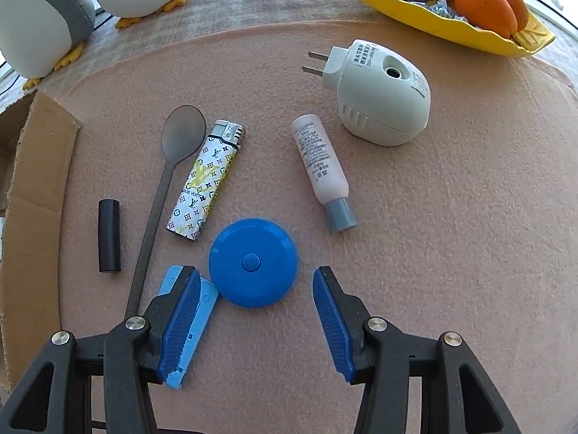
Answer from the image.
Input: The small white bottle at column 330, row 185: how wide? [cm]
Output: Around 2 centimetres.
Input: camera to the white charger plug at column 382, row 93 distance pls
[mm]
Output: Around 122 millimetres.
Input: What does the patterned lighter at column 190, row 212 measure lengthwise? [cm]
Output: Around 8 centimetres.
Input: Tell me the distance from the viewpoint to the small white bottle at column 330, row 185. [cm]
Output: Around 14 centimetres.
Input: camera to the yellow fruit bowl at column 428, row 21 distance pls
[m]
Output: Around 0.14 metres.
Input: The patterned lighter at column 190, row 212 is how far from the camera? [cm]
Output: Around 16 centimetres.
